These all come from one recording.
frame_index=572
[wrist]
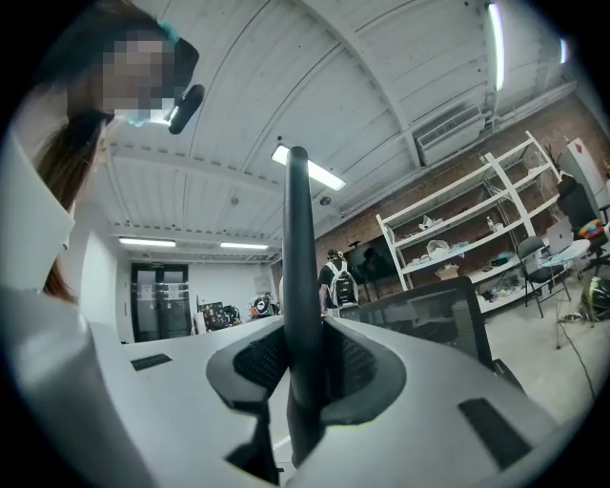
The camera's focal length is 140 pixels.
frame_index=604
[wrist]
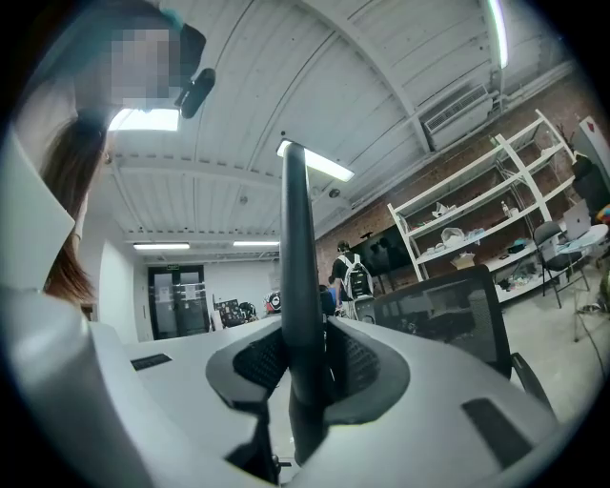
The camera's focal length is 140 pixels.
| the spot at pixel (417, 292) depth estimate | 0.5 m |
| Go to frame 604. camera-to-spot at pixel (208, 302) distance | 4.0 m |
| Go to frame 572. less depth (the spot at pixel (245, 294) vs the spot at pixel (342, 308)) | The spot at pixel (342, 308) |
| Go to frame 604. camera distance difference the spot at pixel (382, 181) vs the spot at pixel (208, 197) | 0.8 m |
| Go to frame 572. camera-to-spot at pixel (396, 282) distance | 2.4 m |
